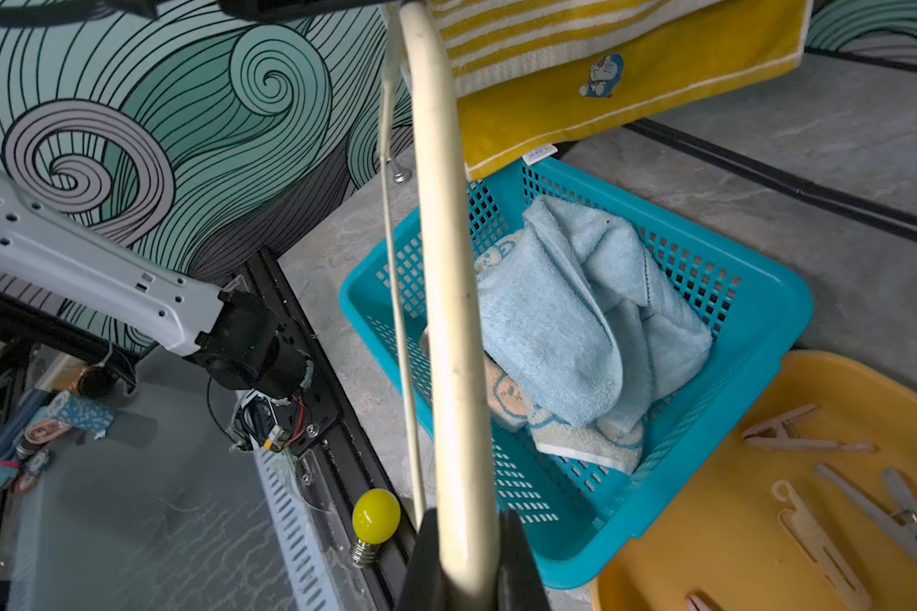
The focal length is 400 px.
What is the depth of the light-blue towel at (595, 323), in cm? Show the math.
True size: about 16.0 cm
Opposite edges: (517, 382), (663, 274)
Size in pixels = sqrt((663 - 517)^2 + (382 - 274)^2) = 182 px
Distance from the camera = focal length * true size / size in pixels = 400 * 16.0 / 182 = 35.2 cm
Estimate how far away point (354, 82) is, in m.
0.684
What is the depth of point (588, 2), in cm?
34.2
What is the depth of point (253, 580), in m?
0.416
